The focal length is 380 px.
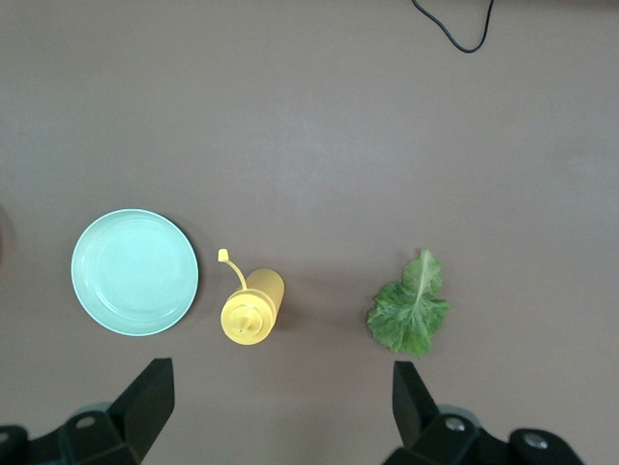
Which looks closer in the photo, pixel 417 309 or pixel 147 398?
pixel 147 398

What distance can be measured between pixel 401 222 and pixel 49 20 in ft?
2.043

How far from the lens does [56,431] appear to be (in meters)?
0.104

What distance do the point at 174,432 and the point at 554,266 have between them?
2.217 feet

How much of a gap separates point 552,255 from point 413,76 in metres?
0.355

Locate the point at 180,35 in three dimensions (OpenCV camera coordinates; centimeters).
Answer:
(-20.1, -30.3, 56.7)

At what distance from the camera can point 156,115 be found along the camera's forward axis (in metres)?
0.578

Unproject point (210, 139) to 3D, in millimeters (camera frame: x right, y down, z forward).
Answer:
(-157, -147, 579)

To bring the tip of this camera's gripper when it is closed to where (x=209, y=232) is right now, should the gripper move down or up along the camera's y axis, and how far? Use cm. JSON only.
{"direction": "up", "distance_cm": 6.3}

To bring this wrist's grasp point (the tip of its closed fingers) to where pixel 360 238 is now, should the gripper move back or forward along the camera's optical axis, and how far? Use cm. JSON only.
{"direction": "forward", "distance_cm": 42.5}

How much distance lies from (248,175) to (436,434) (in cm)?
52.1

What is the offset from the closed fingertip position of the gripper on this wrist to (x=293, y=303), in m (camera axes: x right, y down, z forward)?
(-0.019, 0.051, 0.435)

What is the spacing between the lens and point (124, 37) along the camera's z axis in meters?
0.568

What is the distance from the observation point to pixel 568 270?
23.11 inches

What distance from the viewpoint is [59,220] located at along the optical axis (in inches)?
23.39

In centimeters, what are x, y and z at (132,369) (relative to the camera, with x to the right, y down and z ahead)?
(-29.5, 22.3, 61.3)

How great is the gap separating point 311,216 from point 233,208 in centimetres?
12.3

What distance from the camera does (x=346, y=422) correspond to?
24.18 inches

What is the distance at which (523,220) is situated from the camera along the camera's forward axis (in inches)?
22.90

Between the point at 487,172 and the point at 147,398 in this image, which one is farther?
the point at 487,172

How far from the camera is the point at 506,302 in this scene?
1.947ft

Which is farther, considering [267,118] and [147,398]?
[267,118]

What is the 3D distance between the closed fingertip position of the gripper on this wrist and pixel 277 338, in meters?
0.456

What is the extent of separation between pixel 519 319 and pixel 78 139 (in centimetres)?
75.5

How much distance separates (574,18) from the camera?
556mm
